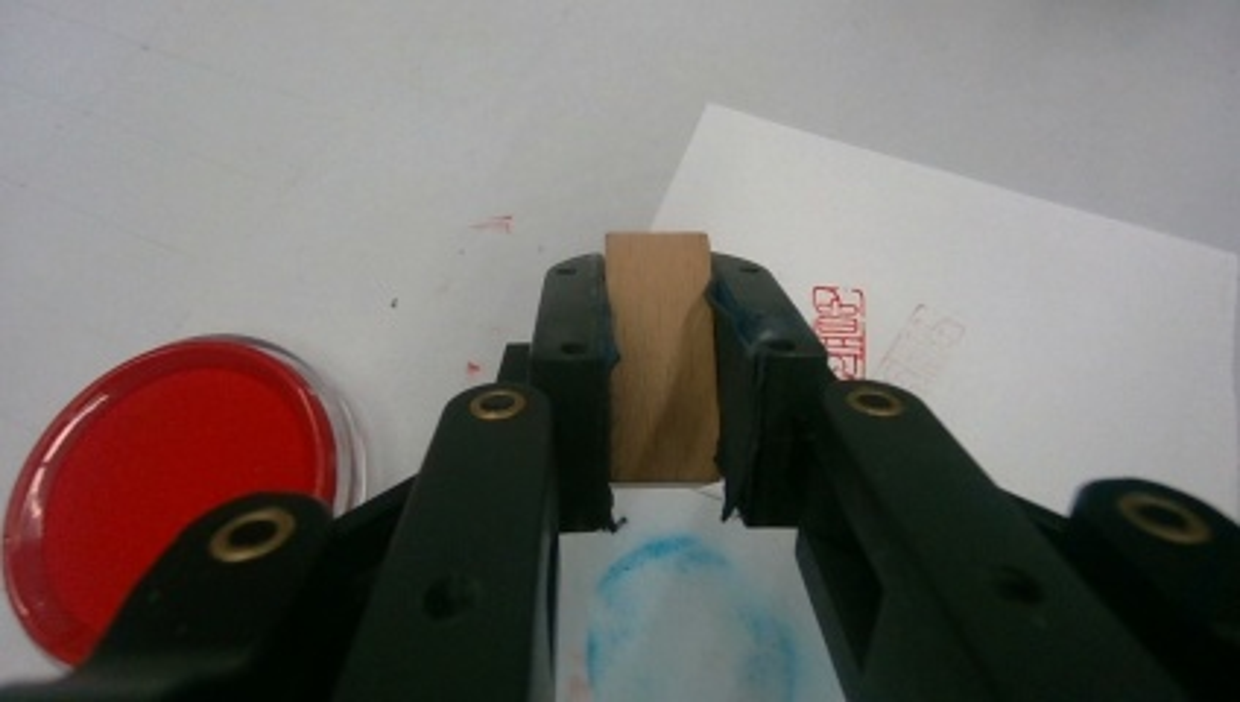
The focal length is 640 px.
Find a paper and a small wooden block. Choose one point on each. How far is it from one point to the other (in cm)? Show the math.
Paper: pixel (1010, 302), depth ≈ 16.0 cm
Small wooden block: pixel (665, 399), depth ≈ 10.0 cm
Difference across the image ≈ 9.5 cm
Depth difference = 16.0 − 10.0 = 6.0 cm
Straight-line distance = √(difference across the image² + depth difference²) = √(9.5² + 6.0²) = 11.2 cm
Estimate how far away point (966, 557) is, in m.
0.055
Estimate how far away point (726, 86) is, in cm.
18.9
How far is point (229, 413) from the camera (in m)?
0.151
